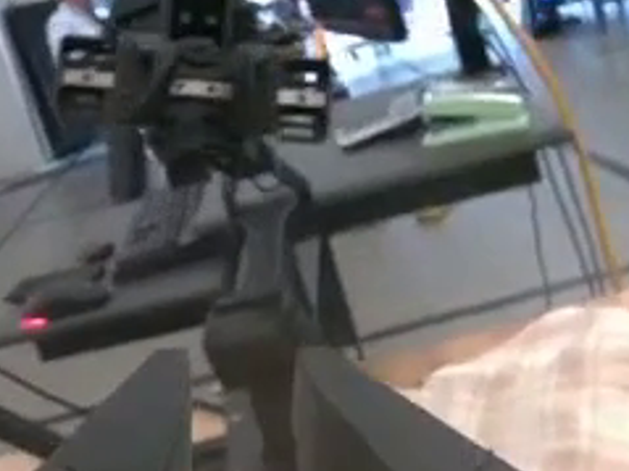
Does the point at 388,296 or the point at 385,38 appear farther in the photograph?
the point at 388,296

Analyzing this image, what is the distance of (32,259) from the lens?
4555mm

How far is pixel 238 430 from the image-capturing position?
0.79 meters

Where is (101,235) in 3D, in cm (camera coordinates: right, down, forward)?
(-35.2, 0.0, 136.8)

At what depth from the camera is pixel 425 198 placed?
1.02 m

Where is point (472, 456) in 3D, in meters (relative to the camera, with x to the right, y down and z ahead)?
(0.013, 0.019, 0.077)

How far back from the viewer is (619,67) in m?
5.42

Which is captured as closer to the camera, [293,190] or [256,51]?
[256,51]

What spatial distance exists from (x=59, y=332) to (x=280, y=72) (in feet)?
2.08

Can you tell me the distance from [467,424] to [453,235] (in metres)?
3.02

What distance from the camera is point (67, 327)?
1072mm

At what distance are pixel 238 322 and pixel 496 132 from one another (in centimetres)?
47.1

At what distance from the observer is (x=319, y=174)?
1.08 m

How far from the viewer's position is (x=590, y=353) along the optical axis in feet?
2.10

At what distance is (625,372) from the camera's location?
2.050 ft

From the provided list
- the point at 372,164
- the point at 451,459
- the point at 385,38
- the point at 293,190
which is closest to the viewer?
the point at 451,459

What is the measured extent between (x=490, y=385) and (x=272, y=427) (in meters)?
0.19

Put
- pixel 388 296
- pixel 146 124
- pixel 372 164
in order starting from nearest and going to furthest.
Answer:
pixel 146 124, pixel 372 164, pixel 388 296

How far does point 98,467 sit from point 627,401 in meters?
0.60

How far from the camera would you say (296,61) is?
1.895 feet

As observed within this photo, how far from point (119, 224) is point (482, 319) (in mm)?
1765

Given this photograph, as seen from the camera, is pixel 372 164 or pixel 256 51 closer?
pixel 256 51

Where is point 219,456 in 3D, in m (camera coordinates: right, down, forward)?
(-0.088, 0.200, 0.771)
